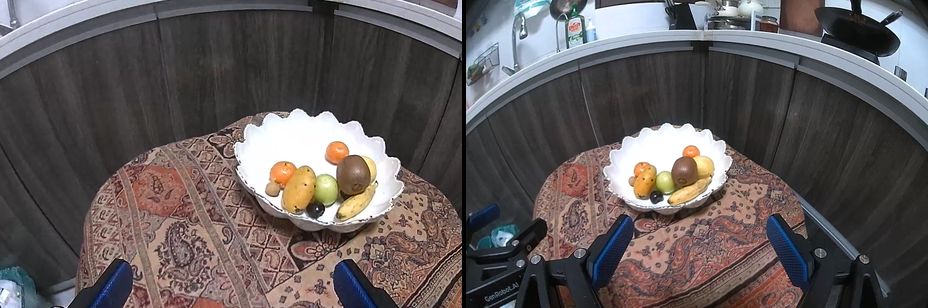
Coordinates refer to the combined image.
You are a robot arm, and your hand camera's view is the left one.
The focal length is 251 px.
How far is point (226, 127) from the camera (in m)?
0.577
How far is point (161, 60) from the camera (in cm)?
44.5
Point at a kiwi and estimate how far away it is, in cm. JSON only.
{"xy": [353, 174], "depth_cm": 33.1}
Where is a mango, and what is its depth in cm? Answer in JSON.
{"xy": [299, 188], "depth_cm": 34.5}
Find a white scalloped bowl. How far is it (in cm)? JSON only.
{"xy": [289, 141], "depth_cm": 47.6}
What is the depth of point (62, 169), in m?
0.473
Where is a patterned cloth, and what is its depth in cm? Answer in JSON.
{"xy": [195, 280], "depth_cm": 30.4}
